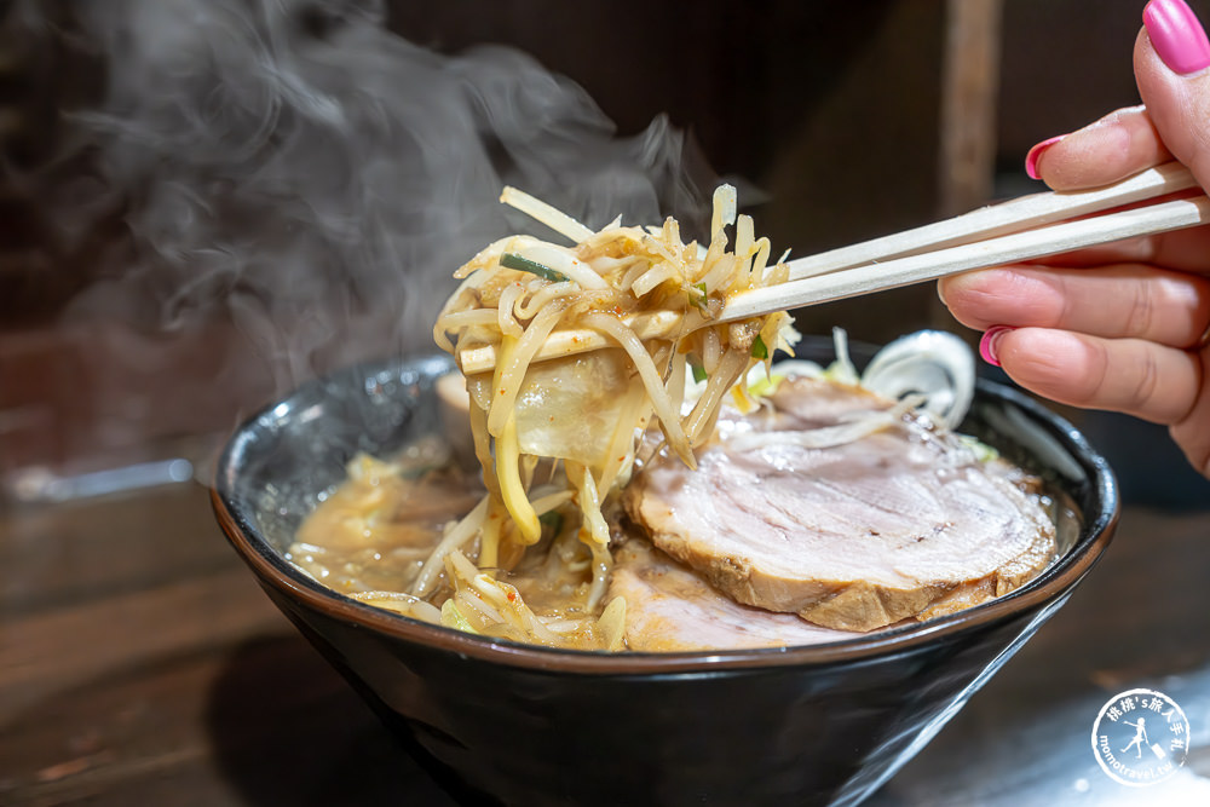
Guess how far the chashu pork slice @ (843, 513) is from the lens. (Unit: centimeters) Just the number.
27.0

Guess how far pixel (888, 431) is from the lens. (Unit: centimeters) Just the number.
30.3

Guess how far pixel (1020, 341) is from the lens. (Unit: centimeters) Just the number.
27.6

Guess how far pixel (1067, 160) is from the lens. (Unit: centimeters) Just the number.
26.0

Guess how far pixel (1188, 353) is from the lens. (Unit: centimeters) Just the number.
30.2

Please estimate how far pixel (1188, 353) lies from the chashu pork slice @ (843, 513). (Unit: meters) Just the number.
0.105

